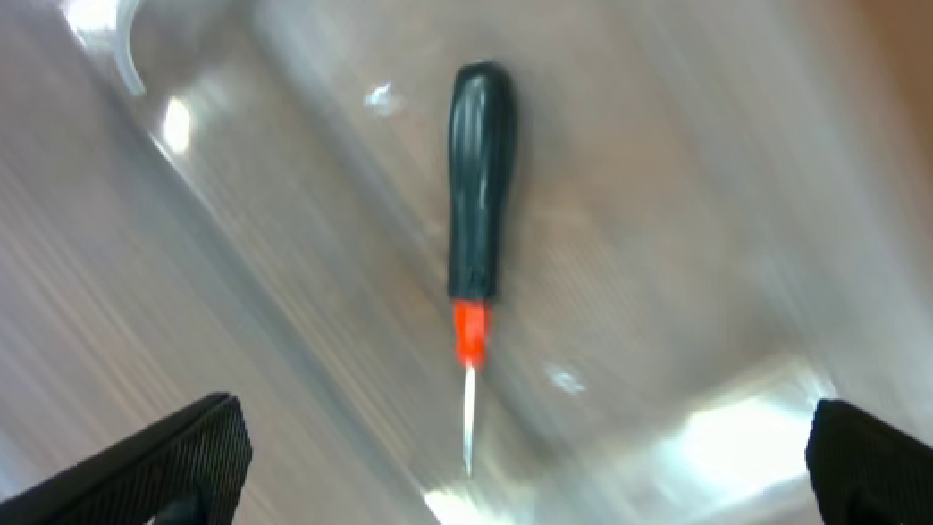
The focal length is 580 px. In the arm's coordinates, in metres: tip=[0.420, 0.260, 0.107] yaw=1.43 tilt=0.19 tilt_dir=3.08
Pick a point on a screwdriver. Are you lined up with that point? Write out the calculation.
Screwdriver: pixel (485, 116)
Spot straight below the gripper: (535, 238)
Offset right in the picture ≈ -0.016 m
Offset up in the picture ≈ 0.042 m
Picture right, in the arm's axes = (cos(yaw), sin(yaw)) = (cos(1.43), sin(1.43)) = (0.140, 0.990)
Picture up, in the arm's axes = (-sin(yaw), cos(yaw)) = (-0.990, 0.140)
Move = offset right × picture right + offset up × picture up = -0.016 × (0.140, 0.990) + 0.042 × (-0.990, 0.140) = (-0.044, -0.010) m
Target = tip + move = (0.420, 0.260) + (-0.044, -0.010) = (0.376, 0.250) m
Distance to move = √((-0.044)² + (-0.010)²) = 0.045 m
Lined up (within 0.02 m)? 0.045 ≥ 0.02, so no
